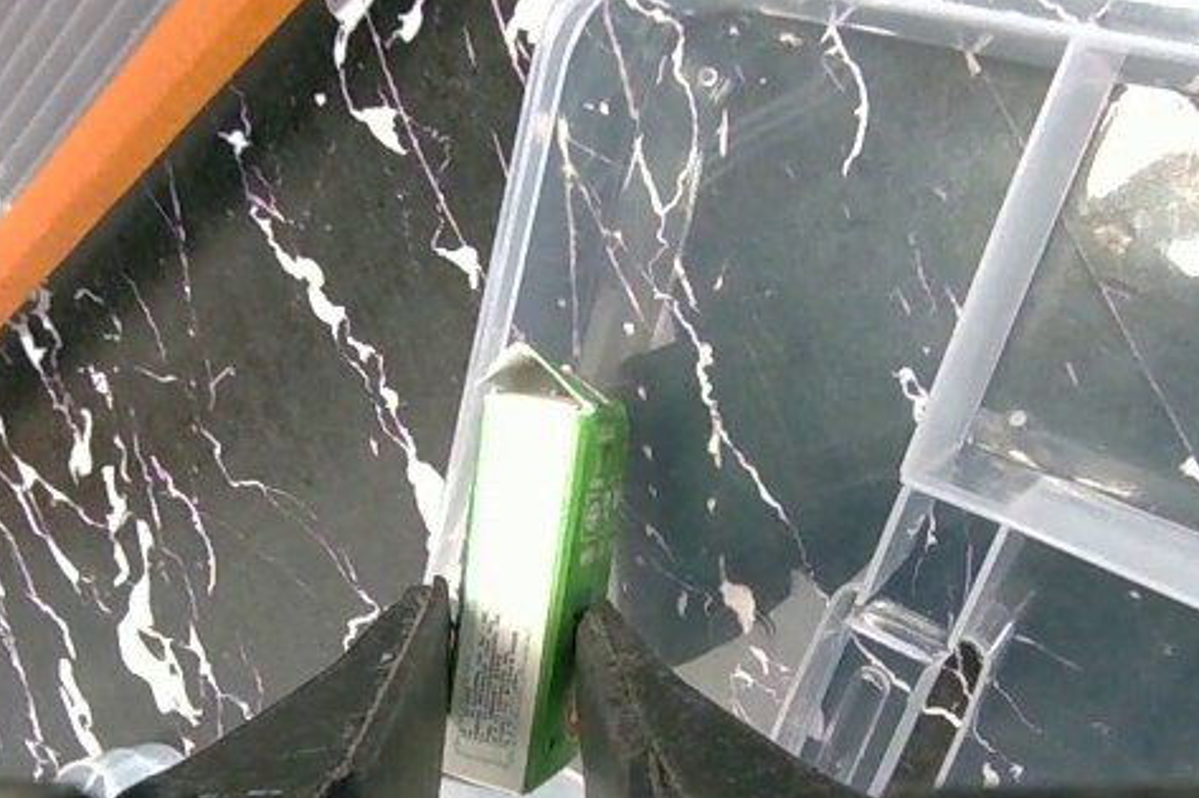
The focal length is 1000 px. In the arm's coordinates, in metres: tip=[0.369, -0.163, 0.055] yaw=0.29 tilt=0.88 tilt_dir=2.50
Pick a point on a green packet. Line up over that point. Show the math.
Green packet: at (548, 467)
Going straight down, the gripper lands at: (509, 614)
Offset right in the picture ≈ 0.008 m
Offset up in the picture ≈ 0.024 m
Picture right, in the arm's axes = (cos(yaw), sin(yaw)) = (cos(0.29), sin(0.29)) = (0.958, 0.286)
Picture up, in the arm's axes = (-sin(yaw), cos(yaw)) = (-0.286, 0.958)
Move = offset right * picture right + offset up * picture up = 0.008 * (0.958, 0.286) + 0.024 * (-0.286, 0.958) = (0.001, 0.025) m
Goal = tip + move = (0.369, -0.163) + (0.001, 0.025) = (0.370, -0.138) m
Length of the move = sqrt(0.001^2 + 0.025^2) = 0.025 m
Already lined up (within 0.02 m)? 0.025 >= 0.02, so no
